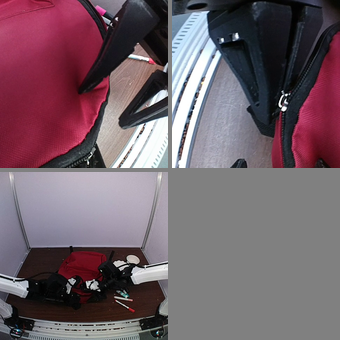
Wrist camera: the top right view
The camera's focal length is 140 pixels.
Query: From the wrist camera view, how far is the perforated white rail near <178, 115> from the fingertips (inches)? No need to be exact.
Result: 7 inches
